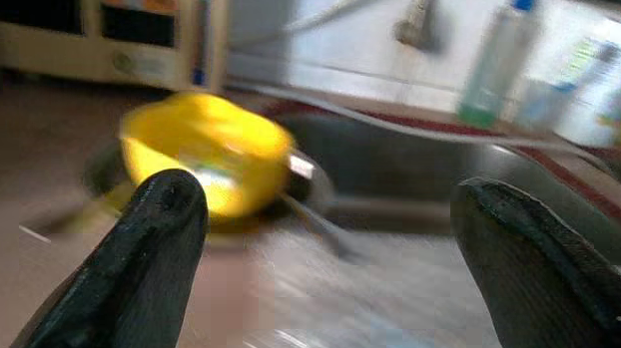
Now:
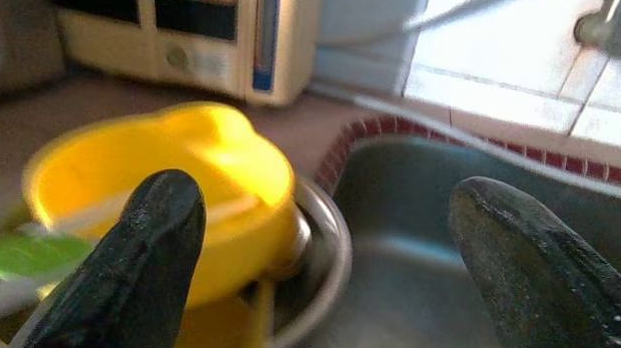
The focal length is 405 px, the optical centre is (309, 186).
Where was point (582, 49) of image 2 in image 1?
[401, 46]
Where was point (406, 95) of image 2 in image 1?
[291, 83]
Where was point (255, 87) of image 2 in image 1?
[192, 83]
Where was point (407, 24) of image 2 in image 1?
[286, 29]
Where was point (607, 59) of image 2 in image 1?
[417, 51]
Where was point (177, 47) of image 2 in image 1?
[121, 53]
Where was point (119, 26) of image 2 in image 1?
[62, 36]
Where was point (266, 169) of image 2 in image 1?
[256, 131]
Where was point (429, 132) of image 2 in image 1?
[317, 108]
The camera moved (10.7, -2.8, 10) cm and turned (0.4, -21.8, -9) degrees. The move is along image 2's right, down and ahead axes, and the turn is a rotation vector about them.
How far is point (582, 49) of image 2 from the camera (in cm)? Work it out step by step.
In image 1: (401, 46)
Lens distortion: small
Corrected for the turn = (401, 46) rotated by (-0.4, 21.8, 9) degrees = (614, 55)
Shift in x = 614 − 582 = 32 px
Pixels from centre = 614 − 309 = 305 px
Depth = (focal length × move right − pixels from centre × move ahead) / shift = (405 × 10.7 − 305 × 10) / 32 = (4333.5 − 3050) / 32 = 1283.5 / 32 = 40.1 cm
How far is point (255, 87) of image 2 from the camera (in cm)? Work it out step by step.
In image 1: (192, 83)
Lens distortion: small
Corrected for the turn = (192, 83) rotated by (-0.4, 21.8, 9) degrees = (366, 84)
Shift in x = 366 − 255 = 111 px
Pixels from centre = 366 − 309 = 57 px
Depth = (focal length × move right − pixels from centre × move ahead) / shift = (405 × 10.7 − 57 × 10) / 111 = (4333.5 − 570) / 111 = 3763.5 / 111 = 33.9 cm
